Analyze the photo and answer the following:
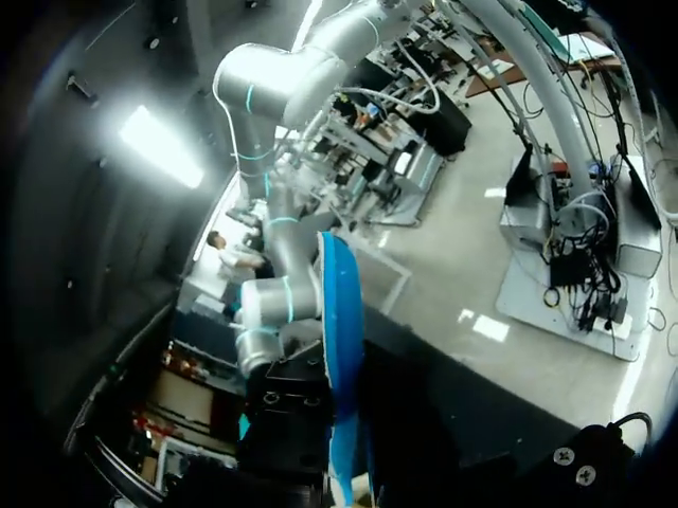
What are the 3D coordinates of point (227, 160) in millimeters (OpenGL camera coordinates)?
(-2405, 2042, -3798)

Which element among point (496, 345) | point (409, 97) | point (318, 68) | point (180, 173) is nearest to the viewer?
point (318, 68)

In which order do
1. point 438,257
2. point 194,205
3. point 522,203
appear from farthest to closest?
point 194,205 > point 438,257 > point 522,203

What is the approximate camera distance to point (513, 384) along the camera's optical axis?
2.100 feet

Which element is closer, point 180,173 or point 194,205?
point 180,173

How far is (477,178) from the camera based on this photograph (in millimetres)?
1387

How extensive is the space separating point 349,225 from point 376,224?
725mm

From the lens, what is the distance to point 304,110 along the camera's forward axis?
271 millimetres

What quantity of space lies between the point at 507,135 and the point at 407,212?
1140 mm

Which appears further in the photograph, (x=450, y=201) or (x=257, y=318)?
(x=450, y=201)

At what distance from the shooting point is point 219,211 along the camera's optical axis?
401.3 centimetres

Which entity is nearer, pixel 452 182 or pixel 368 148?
pixel 452 182

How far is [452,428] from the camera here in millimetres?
247

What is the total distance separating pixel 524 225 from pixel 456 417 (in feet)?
2.514

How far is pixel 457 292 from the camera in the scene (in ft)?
3.859

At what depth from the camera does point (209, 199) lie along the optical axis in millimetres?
3886

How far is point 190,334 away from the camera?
5.004 ft

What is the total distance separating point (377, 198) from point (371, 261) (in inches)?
35.70

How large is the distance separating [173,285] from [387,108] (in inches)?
201.22

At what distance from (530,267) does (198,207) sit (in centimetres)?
504.6

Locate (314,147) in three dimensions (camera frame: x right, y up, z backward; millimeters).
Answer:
(-481, 1755, -3163)

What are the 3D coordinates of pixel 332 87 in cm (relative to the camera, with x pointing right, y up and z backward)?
(-2.1, 27.5, -27.9)

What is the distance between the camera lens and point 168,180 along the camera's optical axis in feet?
8.638
